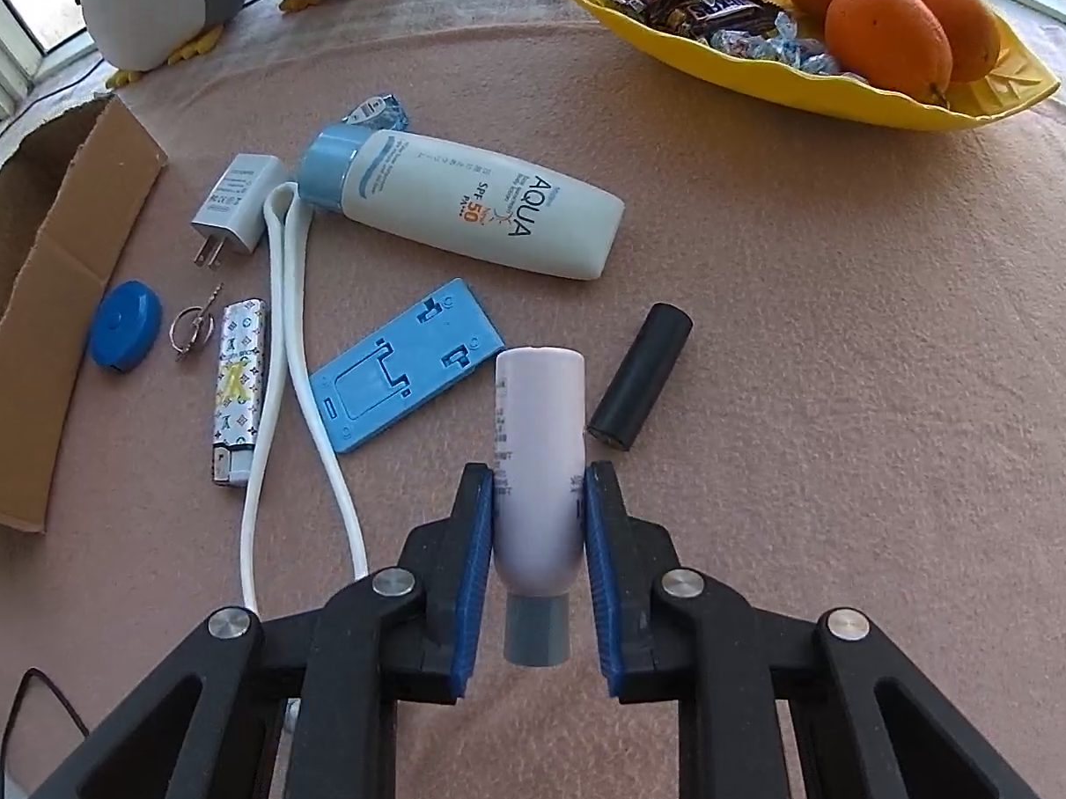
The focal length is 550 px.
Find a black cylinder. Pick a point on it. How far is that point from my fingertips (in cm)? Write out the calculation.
Where the fingertips would meet: pixel (542, 490), depth ≈ 12.9 cm
Black cylinder: pixel (649, 361), depth ≈ 18.0 cm
Ahead = object depth - fingertip depth = 18.0 - 12.9 = 5.1 cm
Right of the fingertips ≈ 3.6 cm
Down from the fingertips ≈ -3.0 cm
Straight-line distance = sqrt(ahead^2 + right^2 + down^2) = sqrt(5.1^2 + 3.6^2 + (-3.0)^2) = 6.9 cm
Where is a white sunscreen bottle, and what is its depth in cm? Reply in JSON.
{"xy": [444, 194], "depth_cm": 20.6}
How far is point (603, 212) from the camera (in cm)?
20.2
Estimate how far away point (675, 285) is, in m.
0.205
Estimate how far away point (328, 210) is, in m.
0.243
